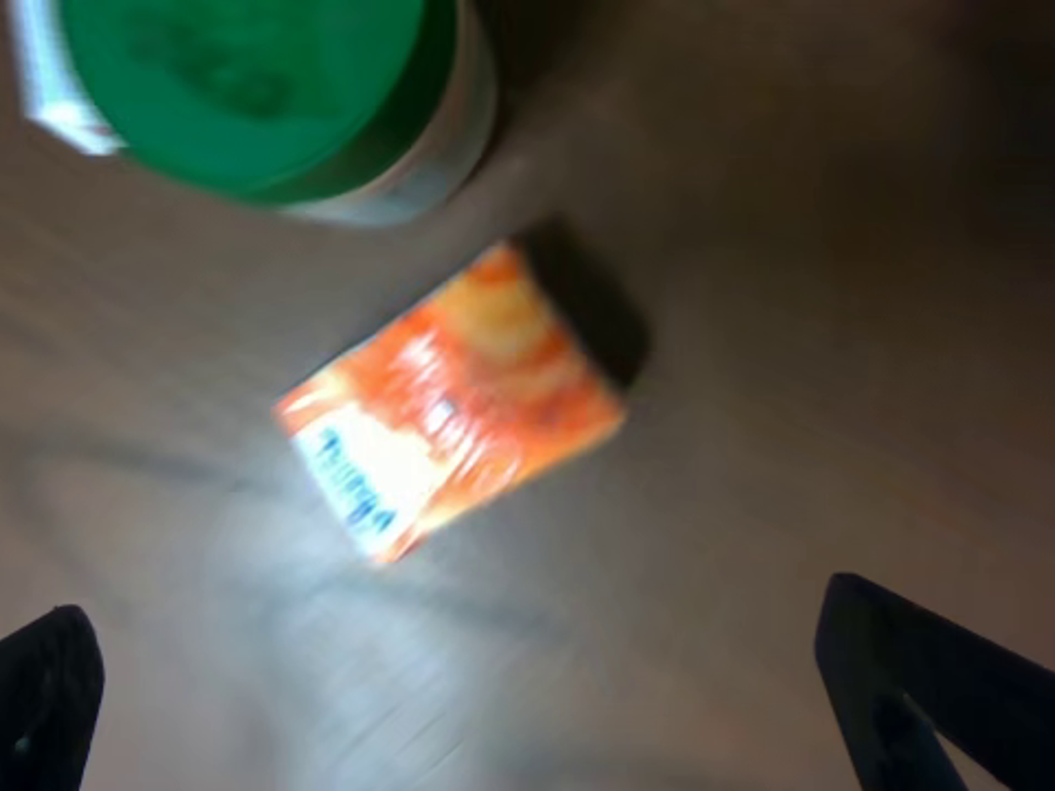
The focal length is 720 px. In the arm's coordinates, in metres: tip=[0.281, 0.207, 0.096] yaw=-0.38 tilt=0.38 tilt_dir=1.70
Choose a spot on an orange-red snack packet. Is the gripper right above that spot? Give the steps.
Orange-red snack packet: at (469, 398)
Spot straight below the gripper: (514, 480)
Error right in the picture ≈ -0.008 m
Error up in the picture ≈ 0.026 m
Picture right, in the arm's axes = (cos(yaw), sin(yaw)) = (cos(-0.38), sin(-0.38)) = (0.929, -0.371)
Picture up, in the arm's axes = (-sin(yaw), cos(yaw)) = (0.371, 0.929)
Move = error right × picture right + error up × picture up = -0.008 × (0.929, -0.371) + 0.026 × (0.371, 0.929) = (0.002, 0.027) m
Target = tip + move = (0.281, 0.207) + (0.002, 0.027) = (0.283, 0.234) m
Distance to move = √(0.002² + 0.027²) = 0.027 m
Lined up (within 0.02 m)? 0.027 ≥ 0.02, so no
